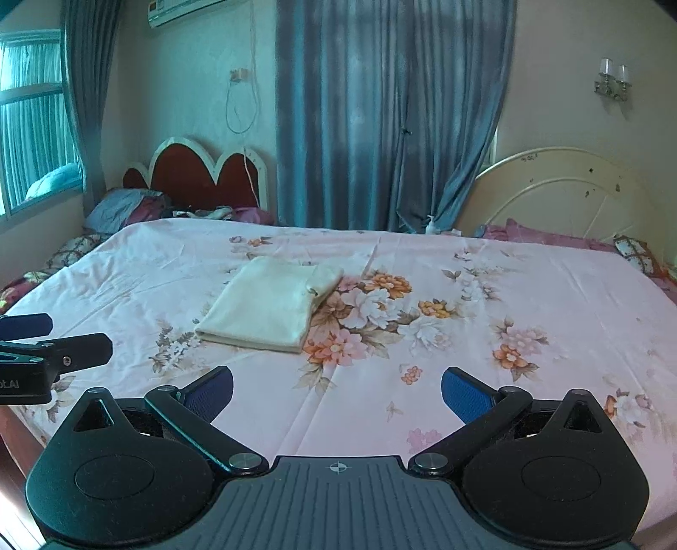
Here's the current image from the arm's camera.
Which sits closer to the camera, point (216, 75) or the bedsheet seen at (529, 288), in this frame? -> The bedsheet seen at (529, 288)
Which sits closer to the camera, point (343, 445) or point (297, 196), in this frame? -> Point (343, 445)
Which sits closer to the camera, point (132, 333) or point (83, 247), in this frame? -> Point (132, 333)
